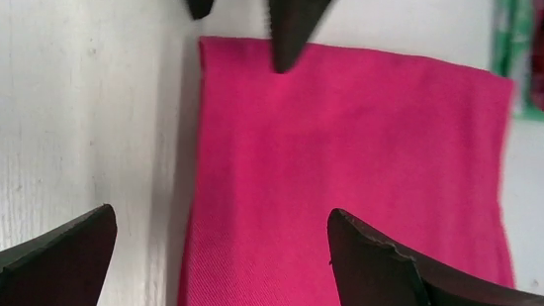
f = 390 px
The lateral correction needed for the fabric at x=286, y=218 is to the right.
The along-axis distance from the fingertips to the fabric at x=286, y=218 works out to 5.3 centimeters.
